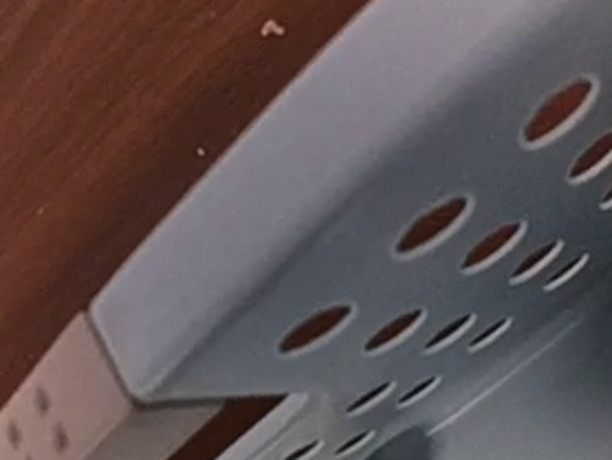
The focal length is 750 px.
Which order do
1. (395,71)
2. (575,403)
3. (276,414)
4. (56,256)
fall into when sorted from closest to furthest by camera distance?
(395,71)
(276,414)
(575,403)
(56,256)

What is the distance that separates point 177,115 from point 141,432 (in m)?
0.118

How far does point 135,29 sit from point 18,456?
0.457 ft

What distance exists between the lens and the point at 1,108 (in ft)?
0.709

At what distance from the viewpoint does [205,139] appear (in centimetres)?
17.0

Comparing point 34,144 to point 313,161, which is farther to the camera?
point 34,144

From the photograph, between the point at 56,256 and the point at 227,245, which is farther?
the point at 56,256

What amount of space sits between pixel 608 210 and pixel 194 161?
10.5 centimetres

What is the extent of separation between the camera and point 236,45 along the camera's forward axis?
169 mm

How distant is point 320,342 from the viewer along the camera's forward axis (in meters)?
0.073

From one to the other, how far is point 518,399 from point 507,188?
0.223 feet

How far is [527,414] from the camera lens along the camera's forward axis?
0.122m

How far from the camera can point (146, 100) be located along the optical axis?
182 millimetres

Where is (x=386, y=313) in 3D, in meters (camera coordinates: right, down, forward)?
(0.008, 0.009, 0.076)

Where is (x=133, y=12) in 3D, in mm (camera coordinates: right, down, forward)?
(-46, -58, 189)

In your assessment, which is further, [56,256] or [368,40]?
[56,256]

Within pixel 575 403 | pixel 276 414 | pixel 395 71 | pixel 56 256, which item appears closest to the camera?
pixel 395 71

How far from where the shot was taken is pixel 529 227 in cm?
7.8

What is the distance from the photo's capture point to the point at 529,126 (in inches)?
2.33

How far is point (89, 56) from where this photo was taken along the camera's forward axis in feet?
0.644

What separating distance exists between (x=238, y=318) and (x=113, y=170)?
0.134 metres

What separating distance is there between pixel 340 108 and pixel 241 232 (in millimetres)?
12

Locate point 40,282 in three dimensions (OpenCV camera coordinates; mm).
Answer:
(-73, 14, 197)
